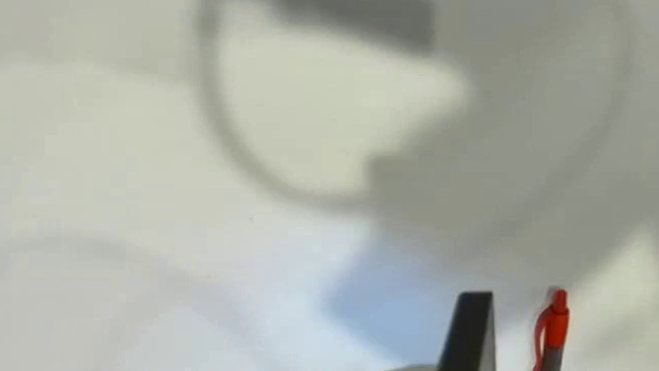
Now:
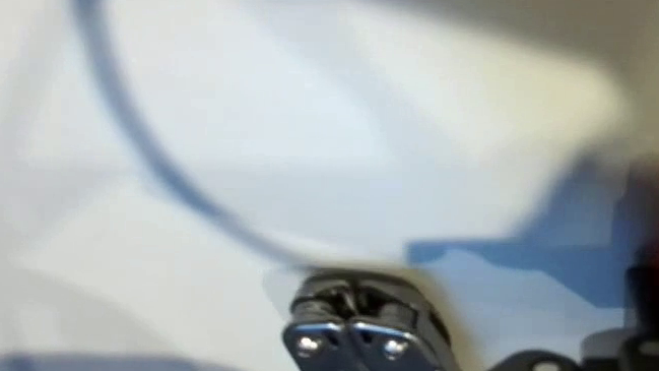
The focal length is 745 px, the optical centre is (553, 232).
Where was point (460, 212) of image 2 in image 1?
hidden
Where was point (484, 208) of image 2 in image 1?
hidden
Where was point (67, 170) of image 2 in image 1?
[281, 362]
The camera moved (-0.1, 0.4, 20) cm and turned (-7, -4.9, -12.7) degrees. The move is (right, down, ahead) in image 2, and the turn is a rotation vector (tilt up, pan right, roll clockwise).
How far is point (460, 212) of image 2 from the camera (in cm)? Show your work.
In image 1: hidden, so can't triangulate
Depth by eye ≈ 15.9 cm
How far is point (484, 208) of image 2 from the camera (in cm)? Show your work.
In image 1: hidden, so can't triangulate
Depth by eye ≈ 15.9 cm
